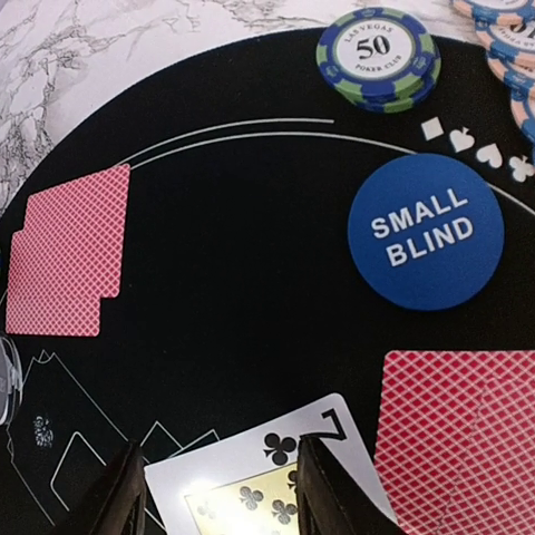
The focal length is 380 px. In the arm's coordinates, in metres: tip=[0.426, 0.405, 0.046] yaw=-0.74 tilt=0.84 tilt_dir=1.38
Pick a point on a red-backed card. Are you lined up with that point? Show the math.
Red-backed card: at (433, 389)
Going straight down, the gripper lands at: (266, 437)
Gap right in the picture ≈ 0.054 m
Gap up in the picture ≈ 0.015 m
Picture right, in the arm's axes = (cos(yaw), sin(yaw)) = (cos(-0.74), sin(-0.74)) = (0.738, -0.674)
Picture up, in the arm's axes = (-sin(yaw), cos(yaw)) = (0.674, 0.738)
Move = gap right · picture right + gap up · picture up = 0.054 · (0.738, -0.674) + 0.015 · (0.674, 0.738) = (0.050, -0.025) m
Goal = tip + move = (0.426, 0.405) + (0.050, -0.025) = (0.476, 0.380) m
Distance to move = √(0.050² + (-0.025)²) = 0.056 m
Lined up (within 0.02 m)? 0.056 ≥ 0.02, so no
